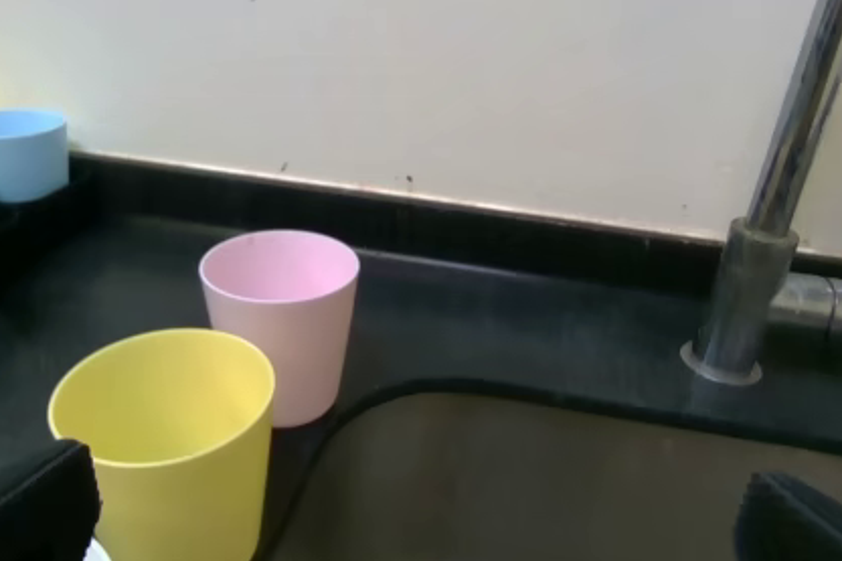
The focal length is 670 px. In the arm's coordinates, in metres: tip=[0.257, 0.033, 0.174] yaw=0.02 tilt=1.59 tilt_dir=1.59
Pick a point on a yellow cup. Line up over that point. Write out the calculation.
Yellow cup: at (160, 402)
Spot straight below the gripper: below the picture
Offset right in the picture ≈ -0.104 m
Offset up in the picture ≈ 0.146 m
Picture right, in the arm's axes = (cos(yaw), sin(yaw)) = (cos(0.02), sin(0.02)) = (1.000, 0.020)
Picture up, in the arm's axes = (-sin(yaw), cos(yaw)) = (-0.020, 1.000)
Move = offset right · picture right + offset up · picture up = -0.104 · (1.000, 0.020) + 0.146 · (-0.020, 1.000) = (-0.107, 0.144) m
Goal = tip + move = (0.257, 0.033) + (-0.107, 0.144) = (0.150, 0.177) m
Length of the move = √((-0.107)² + 0.144²) = 0.179 m
Lined up before moving (within 0.02 m)? 0.179 ≥ 0.02, so no
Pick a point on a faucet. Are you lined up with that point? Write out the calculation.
Faucet: at (764, 294)
Spot straight below the gripper: below the picture
Offset right in the picture ≈ 0.204 m
Offset up in the picture ≈ 0.267 m
Picture right, in the arm's axes = (cos(yaw), sin(yaw)) = (cos(0.02), sin(0.02)) = (1.000, 0.020)
Picture up, in the arm's axes = (-sin(yaw), cos(yaw)) = (-0.020, 1.000)
Move = offset right · picture right + offset up · picture up = 0.204 · (1.000, 0.020) + 0.267 · (-0.020, 1.000) = (0.199, 0.271) m
Goal = tip + move = (0.257, 0.033) + (0.199, 0.271) = (0.456, 0.304) m
Length of the move = √(0.199² + 0.271²) = 0.336 m
Lined up (within 0.02 m)? 0.336 ≥ 0.02, so no
